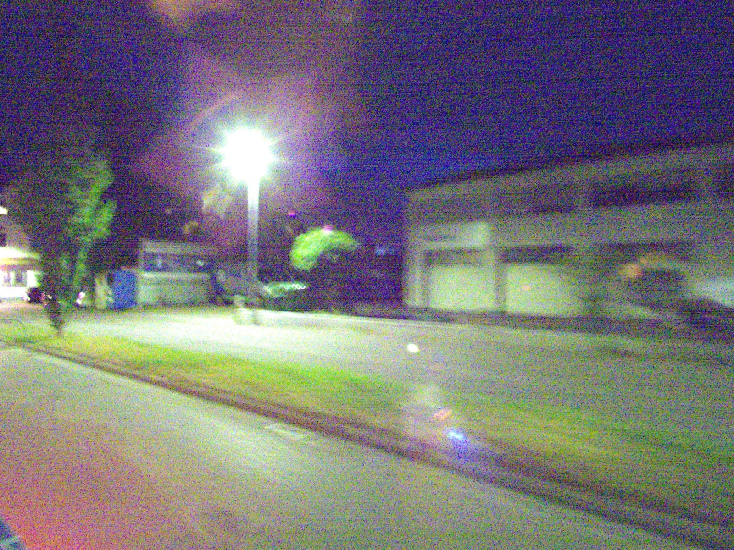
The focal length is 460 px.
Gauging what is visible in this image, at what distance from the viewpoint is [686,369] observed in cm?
765

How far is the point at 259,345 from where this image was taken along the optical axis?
10932mm

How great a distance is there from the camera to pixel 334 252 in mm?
16367

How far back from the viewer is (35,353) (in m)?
10.5

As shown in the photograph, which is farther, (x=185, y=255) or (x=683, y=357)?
(x=185, y=255)

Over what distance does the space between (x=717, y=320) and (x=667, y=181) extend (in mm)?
4954

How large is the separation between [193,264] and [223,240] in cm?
806

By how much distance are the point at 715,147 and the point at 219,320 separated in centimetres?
1927

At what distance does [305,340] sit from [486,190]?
508 inches

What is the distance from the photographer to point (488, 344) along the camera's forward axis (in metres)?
10.4

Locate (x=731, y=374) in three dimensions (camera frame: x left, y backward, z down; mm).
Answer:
(-5467, -7296, 1459)

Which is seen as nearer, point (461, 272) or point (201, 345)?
point (201, 345)

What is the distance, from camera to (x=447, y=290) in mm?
22782

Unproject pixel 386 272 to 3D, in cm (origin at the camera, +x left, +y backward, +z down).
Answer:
(-145, -3451, -18)

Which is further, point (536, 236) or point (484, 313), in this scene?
point (484, 313)

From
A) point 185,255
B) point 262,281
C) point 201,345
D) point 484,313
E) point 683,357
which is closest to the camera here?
point 683,357

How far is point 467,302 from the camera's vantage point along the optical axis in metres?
22.1

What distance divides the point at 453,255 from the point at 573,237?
556cm

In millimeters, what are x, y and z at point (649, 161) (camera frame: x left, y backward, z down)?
(-10258, -17418, -4042)

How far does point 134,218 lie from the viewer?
96.1ft

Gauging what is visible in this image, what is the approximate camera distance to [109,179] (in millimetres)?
12602

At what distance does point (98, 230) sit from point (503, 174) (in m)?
15.9

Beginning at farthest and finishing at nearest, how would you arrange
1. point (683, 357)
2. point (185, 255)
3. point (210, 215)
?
point (210, 215) → point (185, 255) → point (683, 357)
